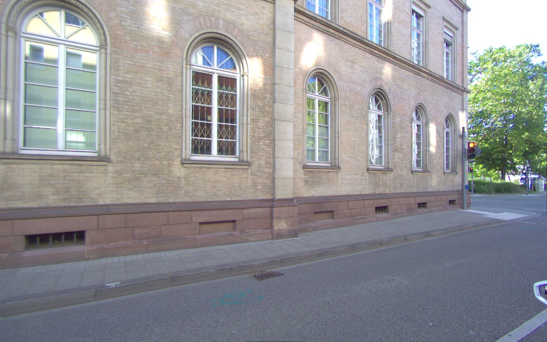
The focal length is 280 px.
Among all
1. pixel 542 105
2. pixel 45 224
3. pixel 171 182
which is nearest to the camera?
pixel 45 224

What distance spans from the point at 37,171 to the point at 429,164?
1344cm

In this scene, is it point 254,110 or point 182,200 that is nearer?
point 182,200

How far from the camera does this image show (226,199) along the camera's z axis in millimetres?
6395

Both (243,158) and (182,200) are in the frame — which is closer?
(182,200)

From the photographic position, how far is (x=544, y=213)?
486 inches

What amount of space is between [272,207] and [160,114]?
10.4 ft

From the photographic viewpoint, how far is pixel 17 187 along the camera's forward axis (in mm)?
4691

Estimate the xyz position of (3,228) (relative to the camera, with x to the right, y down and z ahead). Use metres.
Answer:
(-4.38, 0.85, 4.51)

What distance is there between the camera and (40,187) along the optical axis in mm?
4834

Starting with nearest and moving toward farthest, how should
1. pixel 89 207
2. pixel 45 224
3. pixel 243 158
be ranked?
pixel 45 224 → pixel 89 207 → pixel 243 158

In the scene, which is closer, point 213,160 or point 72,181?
point 72,181

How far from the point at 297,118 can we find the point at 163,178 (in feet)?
12.7

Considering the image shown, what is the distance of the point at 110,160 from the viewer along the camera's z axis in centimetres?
532

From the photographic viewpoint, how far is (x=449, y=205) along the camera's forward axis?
1356 centimetres

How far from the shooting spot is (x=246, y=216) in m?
6.52

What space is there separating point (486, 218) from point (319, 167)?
712 cm

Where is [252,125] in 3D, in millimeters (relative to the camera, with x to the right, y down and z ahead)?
(-563, -1102, 6780)

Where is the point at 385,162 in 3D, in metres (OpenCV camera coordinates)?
(4.15, -0.38, 10.56)

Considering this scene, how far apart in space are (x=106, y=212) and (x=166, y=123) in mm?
2003

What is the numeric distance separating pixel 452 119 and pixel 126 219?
49.4 ft

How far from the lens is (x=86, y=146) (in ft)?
18.8

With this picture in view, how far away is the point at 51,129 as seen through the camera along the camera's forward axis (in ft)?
17.7
